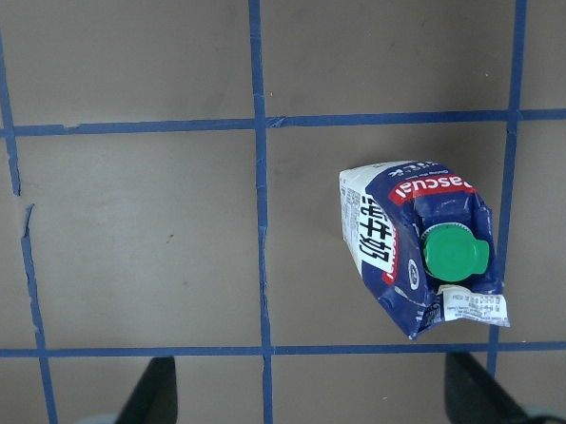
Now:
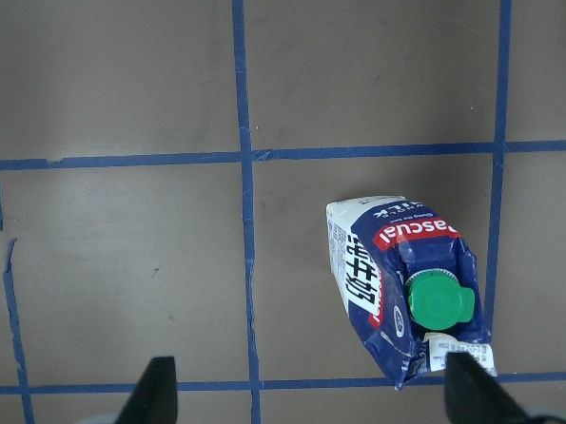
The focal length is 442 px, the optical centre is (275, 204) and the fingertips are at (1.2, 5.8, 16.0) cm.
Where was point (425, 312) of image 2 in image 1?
[440, 264]
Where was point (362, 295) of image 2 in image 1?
[376, 254]
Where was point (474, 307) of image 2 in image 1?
[488, 259]
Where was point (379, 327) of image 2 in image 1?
[393, 283]
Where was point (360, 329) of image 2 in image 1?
[373, 287]
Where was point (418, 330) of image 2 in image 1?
[432, 282]
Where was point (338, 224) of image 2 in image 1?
[352, 188]
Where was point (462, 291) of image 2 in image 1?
[477, 243]
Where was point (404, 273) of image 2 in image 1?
[420, 226]
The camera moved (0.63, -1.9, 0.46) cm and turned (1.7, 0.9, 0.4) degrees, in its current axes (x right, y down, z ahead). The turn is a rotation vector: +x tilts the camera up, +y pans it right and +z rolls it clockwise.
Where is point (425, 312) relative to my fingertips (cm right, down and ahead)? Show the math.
In image 1: (440, 264)
Lens distortion: small
With the camera's turn undone = (440, 264) rotated by (-1.7, -0.9, -0.4) degrees = (433, 276)
Shift in y = 276 - 312 = -36 px
Pixels from centre = 276 - 204 = 72 px
Depth = (focal length × move down - pixels from centre × move ahead) / shift = (442 × (-1.9) - 72 × 0.46) / (-36) = (-839.8 - 33.12) / (-36) = -872.92 / (-36) = 24.2 cm
Right of the camera = (x - centre x) × depth / focal length = (425 - 275) × 24.2 / 442 = 8.2 cm
Down from the camera = (y - centre y) × depth / focal length = (312 - 204) × 24.2 / 442 = 5.9 cm
Offset = (right, down, depth) - fingertips = (8.2, 5.9, 24.2) - (1.2, 5.8, 16.0) = (7.0, 0.1, 8.2) cm
Would the fingertips close on that exact spot? no
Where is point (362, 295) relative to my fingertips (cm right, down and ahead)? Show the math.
In image 1: (376, 254)
Lens distortion: small
With the camera's turn undone = (376, 254) rotated by (-1.7, -0.9, -0.4) degrees = (369, 266)
Shift in y = 266 - 295 = -29 px
Pixels from centre = 266 - 204 = 62 px
Depth = (focal length × move down - pixels from centre × move ahead) / shift = (442 × (-1.9) - 62 × 0.46) / (-29) = (-839.8 - 28.52) / (-29) = -868.32 / (-29) = 29.9 cm
Right of the camera = (x - centre x) × depth / focal length = (362 - 275) × 29.9 / 442 = 5.9 cm
Down from the camera = (y - centre y) × depth / focal length = (295 - 204) × 29.9 / 442 = 6.2 cm
Offset = (right, down, depth) - fingertips = (5.9, 6.2, 29.9) - (1.2, 5.8, 16.0) = (4.7, 0.4, 13.9) cm
Would the fingertips close on that exact spot? no
